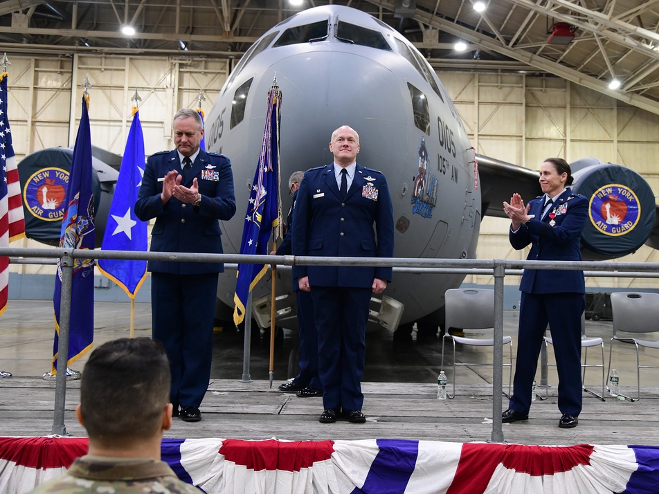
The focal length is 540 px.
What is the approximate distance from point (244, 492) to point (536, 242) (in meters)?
2.42

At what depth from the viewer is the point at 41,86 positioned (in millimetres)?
21271

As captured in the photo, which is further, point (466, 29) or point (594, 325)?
point (466, 29)

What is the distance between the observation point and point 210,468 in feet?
8.42

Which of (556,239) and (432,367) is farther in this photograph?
(432,367)

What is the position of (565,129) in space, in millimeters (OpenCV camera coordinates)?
(9468, -4742, 21764)

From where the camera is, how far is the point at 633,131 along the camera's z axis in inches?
858

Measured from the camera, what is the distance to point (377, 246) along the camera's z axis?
346cm

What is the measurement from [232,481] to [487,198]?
899cm

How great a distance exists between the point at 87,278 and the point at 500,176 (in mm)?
7252

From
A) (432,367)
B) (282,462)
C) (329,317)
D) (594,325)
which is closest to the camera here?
(282,462)

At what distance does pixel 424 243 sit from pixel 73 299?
328 cm

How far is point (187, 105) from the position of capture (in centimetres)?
2140

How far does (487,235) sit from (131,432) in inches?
869

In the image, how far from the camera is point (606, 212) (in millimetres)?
7846

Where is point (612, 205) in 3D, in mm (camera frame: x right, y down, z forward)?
(4064, -602, 7792)

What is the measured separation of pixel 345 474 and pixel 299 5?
66.9 feet

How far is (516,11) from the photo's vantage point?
60.7 feet

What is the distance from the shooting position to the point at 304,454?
2.55 meters

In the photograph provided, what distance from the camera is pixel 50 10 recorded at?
2079cm

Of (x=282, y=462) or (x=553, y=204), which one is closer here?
(x=282, y=462)

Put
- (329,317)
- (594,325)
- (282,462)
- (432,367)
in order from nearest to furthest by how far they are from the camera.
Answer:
1. (282,462)
2. (329,317)
3. (432,367)
4. (594,325)

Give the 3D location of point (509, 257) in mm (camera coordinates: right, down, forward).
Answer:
(7127, 425, 21484)
